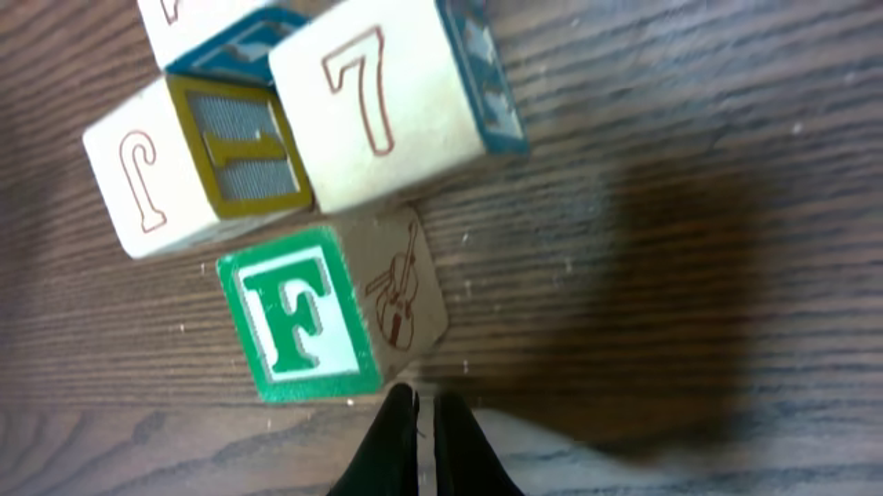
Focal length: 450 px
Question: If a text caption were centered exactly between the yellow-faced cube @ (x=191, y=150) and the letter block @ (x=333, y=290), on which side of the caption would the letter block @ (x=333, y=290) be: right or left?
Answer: right

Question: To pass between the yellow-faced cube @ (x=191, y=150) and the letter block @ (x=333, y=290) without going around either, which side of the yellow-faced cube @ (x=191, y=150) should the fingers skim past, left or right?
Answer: right

